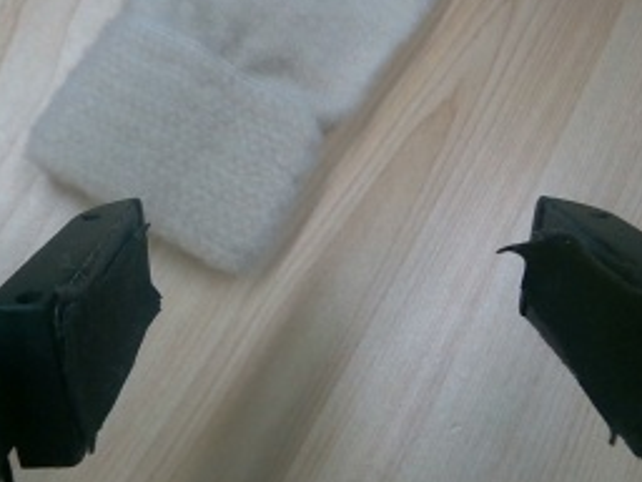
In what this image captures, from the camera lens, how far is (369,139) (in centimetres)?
18.0

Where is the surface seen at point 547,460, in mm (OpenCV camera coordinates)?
(67, 65, 163)

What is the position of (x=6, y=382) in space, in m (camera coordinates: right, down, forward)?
(-0.042, 0.019, 0.070)

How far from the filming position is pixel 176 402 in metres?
0.150

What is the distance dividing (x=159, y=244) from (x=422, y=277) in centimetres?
8.1

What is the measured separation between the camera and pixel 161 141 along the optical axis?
0.150m

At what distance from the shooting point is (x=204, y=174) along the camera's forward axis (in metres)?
0.150

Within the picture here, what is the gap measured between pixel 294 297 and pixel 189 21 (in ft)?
0.286

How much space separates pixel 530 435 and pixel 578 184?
0.085m

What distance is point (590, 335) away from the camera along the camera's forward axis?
0.087 m

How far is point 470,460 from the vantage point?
159mm

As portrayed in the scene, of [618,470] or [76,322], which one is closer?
[76,322]

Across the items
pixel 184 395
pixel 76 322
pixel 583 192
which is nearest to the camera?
pixel 76 322

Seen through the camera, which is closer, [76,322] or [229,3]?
[76,322]

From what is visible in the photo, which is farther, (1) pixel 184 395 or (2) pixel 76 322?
(1) pixel 184 395

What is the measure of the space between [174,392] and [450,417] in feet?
0.263

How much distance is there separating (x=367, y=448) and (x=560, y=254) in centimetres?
8.7

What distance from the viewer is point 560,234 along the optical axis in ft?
0.311

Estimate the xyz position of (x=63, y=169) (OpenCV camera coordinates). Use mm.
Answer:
(-71, -20, 147)

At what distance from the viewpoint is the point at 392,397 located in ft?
0.524

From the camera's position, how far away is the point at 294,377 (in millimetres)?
157

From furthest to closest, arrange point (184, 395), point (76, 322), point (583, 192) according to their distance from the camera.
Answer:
point (583, 192) → point (184, 395) → point (76, 322)

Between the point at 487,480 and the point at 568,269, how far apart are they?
3.63 inches
